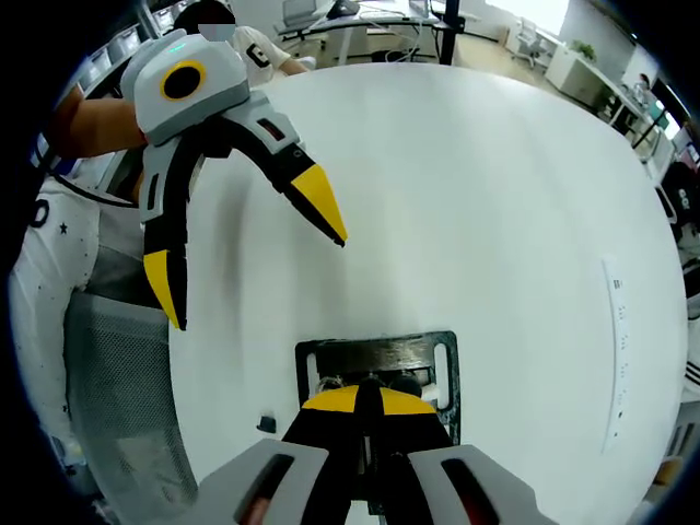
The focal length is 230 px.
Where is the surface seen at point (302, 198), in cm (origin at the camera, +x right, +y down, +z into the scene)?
(-3.2, -4.3, 12.0)

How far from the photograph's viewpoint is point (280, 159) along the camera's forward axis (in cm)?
11.2

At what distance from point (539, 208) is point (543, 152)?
0.127 metres

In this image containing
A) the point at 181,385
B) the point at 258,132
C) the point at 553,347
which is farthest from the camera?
the point at 181,385

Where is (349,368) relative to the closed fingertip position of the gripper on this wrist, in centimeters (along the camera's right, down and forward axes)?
(-1.2, 0.0, 2.1)

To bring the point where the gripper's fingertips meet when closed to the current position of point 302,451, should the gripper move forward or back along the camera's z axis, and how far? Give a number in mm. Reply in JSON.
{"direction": "back", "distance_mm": 71}

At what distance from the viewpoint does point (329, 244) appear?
217mm

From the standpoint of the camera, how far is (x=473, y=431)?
0.158 m

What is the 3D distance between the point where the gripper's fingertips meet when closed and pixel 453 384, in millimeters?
91

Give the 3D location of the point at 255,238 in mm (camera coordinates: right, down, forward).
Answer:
(-113, -39, 227)

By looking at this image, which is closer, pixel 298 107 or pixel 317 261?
pixel 317 261

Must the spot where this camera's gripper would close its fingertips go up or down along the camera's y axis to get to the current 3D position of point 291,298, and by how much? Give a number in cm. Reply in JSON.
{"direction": "up", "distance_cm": 4.1}

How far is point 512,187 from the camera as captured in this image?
8.67 inches

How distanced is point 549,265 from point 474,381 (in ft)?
0.492

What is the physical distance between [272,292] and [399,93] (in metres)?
0.347

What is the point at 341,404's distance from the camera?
89 mm

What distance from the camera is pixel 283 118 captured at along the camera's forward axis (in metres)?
0.114

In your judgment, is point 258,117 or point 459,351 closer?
point 258,117

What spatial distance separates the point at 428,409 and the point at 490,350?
12.8cm

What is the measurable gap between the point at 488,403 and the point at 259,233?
11.11 inches

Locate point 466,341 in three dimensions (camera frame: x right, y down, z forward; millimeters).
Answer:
(91, 57, 182)

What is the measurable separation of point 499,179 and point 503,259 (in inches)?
4.12

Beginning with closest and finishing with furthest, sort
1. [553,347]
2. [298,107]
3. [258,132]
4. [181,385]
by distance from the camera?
[258,132] < [553,347] < [181,385] < [298,107]

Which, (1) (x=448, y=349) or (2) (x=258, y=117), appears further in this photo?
(1) (x=448, y=349)

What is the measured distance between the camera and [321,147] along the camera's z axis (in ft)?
0.839

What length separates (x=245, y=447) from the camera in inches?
6.60

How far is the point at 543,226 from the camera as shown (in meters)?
0.204
